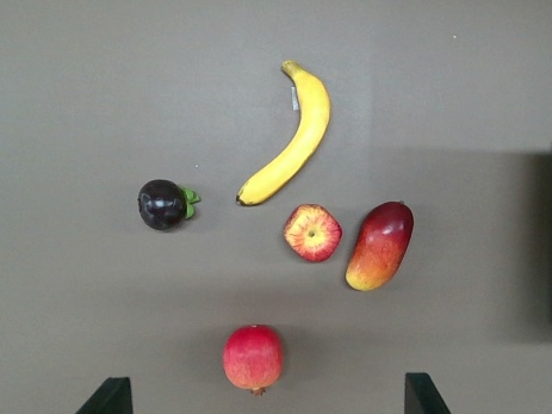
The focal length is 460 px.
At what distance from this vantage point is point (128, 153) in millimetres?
609

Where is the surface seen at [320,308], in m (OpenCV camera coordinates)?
(0.060, 0.136, 0.619)

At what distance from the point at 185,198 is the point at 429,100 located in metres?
0.340

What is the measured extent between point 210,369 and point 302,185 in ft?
0.909

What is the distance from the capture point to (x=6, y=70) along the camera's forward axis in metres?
0.605

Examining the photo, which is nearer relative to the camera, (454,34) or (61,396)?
(454,34)

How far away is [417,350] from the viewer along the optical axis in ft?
2.033

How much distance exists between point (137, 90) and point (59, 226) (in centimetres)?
20.5

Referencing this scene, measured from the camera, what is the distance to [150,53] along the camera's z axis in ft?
1.968

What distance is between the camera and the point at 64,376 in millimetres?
631

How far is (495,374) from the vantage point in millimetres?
619

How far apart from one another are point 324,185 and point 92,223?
309 millimetres

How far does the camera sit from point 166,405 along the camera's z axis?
63.2 cm

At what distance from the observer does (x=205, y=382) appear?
24.74 inches

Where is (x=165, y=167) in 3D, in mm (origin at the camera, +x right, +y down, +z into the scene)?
(-143, -51, 610)

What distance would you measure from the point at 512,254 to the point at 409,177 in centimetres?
17.7

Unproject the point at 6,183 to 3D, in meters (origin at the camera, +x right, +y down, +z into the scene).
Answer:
(-0.349, -0.031, 0.615)

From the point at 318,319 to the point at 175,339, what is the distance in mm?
194

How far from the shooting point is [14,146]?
2.006ft
